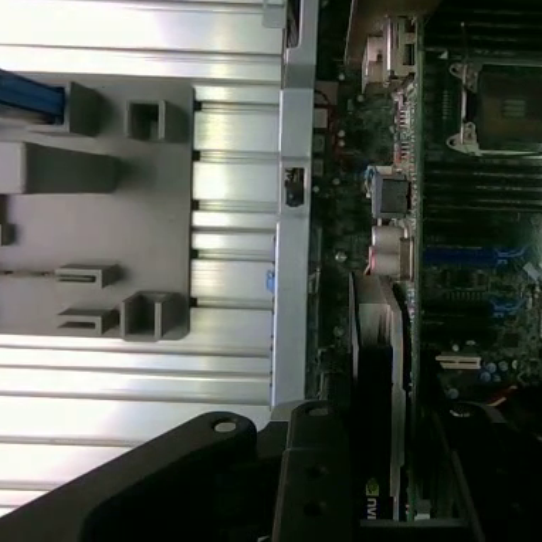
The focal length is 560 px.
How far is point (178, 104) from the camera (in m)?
0.443
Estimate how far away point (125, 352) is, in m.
0.457
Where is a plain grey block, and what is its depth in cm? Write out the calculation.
Position in the image: (10, 166)
Endpoints: (47, 146), (47, 193)
Apparent span = 193 - 146 = 47 px
Physical span ≈ 2.8 cm
Distance from the camera = focal length * physical span / apparent span = 560 * 2.8 / 47 = 33.4 cm
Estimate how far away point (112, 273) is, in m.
0.445
